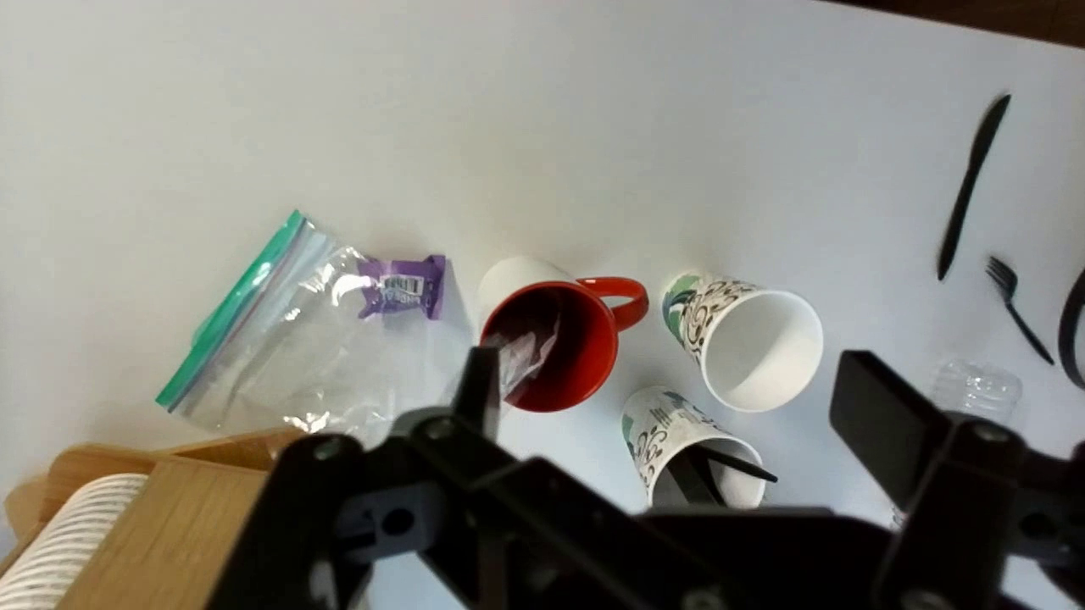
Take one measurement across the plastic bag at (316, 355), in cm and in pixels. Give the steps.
Actual span ≈ 14.4 cm
Endpoints: (295, 426), (350, 247)
Span in pixels = √((350 - 295)² + (426 - 247)²) = 187 px
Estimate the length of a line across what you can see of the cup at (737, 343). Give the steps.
Actual span ≈ 8.4 cm
Endpoints: (723, 403), (752, 284)
Span in pixels = √((752 - 723)² + (403 - 284)²) = 122 px
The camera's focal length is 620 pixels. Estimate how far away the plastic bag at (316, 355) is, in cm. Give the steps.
Depth = focal length · actual span / span in pixels = 620 · 14.4 / 187 = 47.7 cm
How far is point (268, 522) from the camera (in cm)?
9.0
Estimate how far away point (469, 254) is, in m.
0.468
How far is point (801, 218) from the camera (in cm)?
51.3
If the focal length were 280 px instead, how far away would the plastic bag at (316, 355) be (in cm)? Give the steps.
Depth = focal length · actual span / span in pixels = 280 · 14.4 / 187 = 21.6 cm
